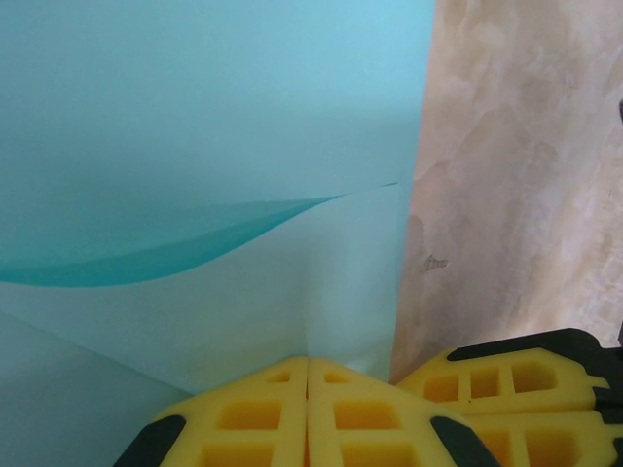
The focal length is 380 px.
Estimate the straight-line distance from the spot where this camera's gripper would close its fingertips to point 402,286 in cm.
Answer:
3.8

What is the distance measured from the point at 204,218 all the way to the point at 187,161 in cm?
1.0

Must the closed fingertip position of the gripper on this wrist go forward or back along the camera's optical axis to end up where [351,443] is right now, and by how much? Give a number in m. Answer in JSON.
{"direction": "back", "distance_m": 0.036}

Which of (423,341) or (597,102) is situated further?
(597,102)

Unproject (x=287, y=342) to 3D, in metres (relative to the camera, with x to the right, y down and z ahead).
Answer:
(-0.004, 0.025, 0.089)

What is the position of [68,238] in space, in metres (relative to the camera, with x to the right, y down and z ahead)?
(-0.037, 0.000, 0.059)

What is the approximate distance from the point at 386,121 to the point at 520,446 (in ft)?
0.243

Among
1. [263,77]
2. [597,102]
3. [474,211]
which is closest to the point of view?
[263,77]

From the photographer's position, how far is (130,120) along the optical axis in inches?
2.34

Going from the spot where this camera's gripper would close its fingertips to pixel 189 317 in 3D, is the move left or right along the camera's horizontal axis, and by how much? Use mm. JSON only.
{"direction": "left", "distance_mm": 23}

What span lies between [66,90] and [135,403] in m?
0.055

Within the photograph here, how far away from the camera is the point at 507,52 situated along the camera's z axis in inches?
4.39

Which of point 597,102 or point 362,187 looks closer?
point 362,187

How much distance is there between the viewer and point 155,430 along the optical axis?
60 mm

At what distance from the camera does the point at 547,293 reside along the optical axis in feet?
0.598

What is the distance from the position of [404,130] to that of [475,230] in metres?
0.051

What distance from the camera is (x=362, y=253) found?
9.6cm

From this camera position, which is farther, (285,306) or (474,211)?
(474,211)

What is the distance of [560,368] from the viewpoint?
9.1cm

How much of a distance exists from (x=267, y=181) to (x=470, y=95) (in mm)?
68

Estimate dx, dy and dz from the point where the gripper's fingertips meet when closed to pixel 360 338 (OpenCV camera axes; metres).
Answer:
(0.014, -0.007, 0.010)

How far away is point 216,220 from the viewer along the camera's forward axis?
71 millimetres

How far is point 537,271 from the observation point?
168 millimetres

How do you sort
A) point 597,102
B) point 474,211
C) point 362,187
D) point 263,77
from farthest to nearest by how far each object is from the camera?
point 597,102
point 474,211
point 362,187
point 263,77

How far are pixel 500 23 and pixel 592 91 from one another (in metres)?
0.078

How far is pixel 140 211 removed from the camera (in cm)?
6.4

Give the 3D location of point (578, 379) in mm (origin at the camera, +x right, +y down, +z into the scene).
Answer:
(62, 32, 85)
